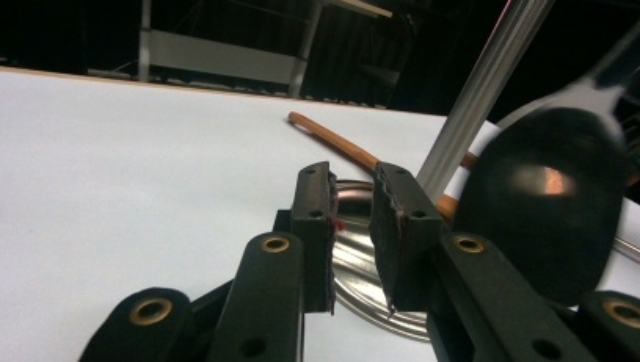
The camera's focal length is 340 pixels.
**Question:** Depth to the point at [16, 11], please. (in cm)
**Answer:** Somewhere near 134.8 cm.

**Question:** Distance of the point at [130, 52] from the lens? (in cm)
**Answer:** Close to 162.0 cm.

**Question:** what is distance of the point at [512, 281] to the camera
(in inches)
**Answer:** Around 2.4 in.

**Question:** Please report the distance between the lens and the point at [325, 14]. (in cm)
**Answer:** About 168.4 cm from the camera.

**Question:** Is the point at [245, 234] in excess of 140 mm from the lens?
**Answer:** Yes.

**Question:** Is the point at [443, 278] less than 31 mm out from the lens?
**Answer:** No.

